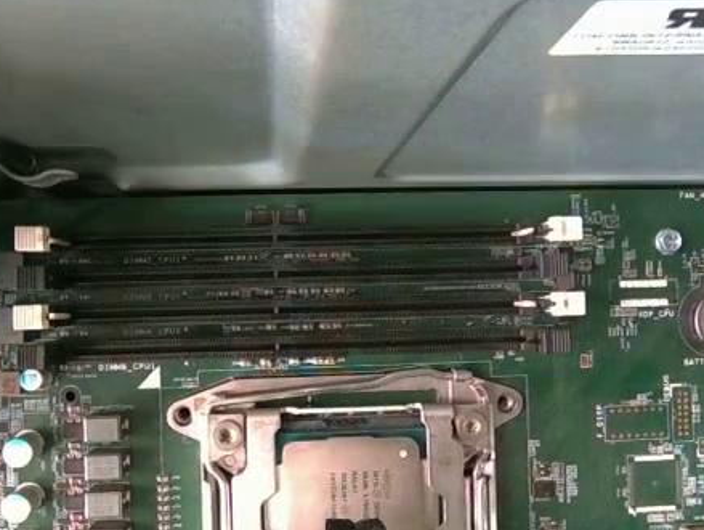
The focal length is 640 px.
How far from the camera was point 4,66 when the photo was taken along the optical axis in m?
0.094

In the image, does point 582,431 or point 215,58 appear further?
point 582,431

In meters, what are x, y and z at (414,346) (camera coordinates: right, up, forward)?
(0.018, -0.023, 0.185)

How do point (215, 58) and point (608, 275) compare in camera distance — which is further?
point (608, 275)

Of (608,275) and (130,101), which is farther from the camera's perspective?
(608,275)

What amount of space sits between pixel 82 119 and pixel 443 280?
0.107 metres

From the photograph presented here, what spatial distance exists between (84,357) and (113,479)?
3.5 cm

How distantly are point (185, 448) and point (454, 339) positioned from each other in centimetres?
8.4

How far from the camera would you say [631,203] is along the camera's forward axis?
0.199m

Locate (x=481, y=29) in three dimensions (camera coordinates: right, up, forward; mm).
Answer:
(16, 30, 82)

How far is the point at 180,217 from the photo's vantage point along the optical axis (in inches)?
7.12

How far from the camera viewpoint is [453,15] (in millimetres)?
77

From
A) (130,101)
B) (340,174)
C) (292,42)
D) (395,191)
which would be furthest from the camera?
(395,191)

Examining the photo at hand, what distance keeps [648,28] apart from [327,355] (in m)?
0.122

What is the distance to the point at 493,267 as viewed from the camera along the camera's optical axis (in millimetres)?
188

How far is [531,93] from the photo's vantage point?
110 millimetres

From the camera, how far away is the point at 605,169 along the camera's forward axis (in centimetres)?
17.9

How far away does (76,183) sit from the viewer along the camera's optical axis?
0.171 metres

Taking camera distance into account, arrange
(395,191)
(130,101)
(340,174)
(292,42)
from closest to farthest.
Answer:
(292,42)
(130,101)
(340,174)
(395,191)

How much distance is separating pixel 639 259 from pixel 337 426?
0.104 metres

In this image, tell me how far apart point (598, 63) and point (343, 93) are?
3.9 centimetres

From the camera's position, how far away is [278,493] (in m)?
0.173

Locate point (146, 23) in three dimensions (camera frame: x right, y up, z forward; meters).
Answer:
(-0.026, 0.031, 0.080)
